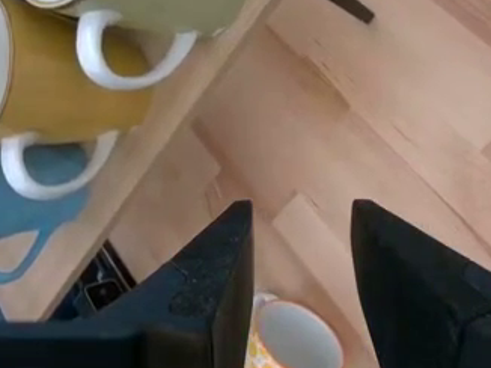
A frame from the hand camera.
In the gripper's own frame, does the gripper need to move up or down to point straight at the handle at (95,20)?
up
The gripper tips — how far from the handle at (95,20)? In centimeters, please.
20 centimeters
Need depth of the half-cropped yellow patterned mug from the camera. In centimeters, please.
40 centimeters
